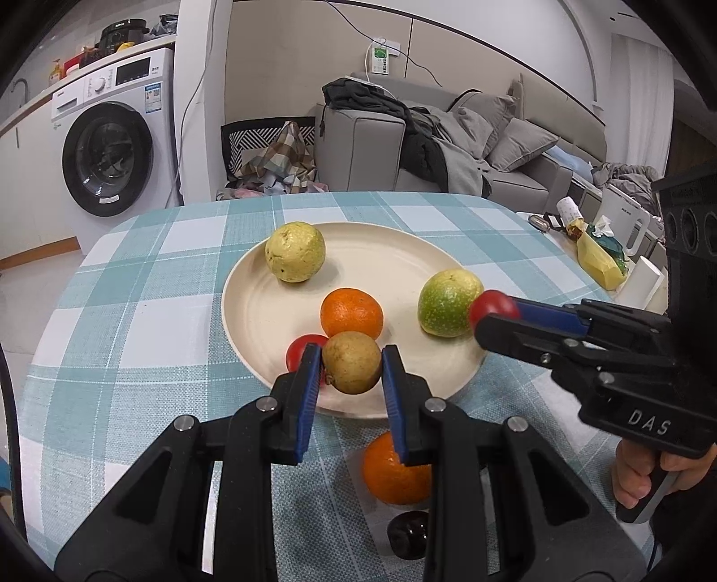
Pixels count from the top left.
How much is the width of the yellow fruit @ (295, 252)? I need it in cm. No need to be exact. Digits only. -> 5
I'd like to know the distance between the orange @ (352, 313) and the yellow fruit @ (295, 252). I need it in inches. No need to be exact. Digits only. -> 3
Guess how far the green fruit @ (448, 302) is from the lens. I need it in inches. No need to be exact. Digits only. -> 7
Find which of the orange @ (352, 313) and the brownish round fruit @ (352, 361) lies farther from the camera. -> orange
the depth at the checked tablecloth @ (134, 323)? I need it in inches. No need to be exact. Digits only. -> 7
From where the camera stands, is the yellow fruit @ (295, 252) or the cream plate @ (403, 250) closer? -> yellow fruit
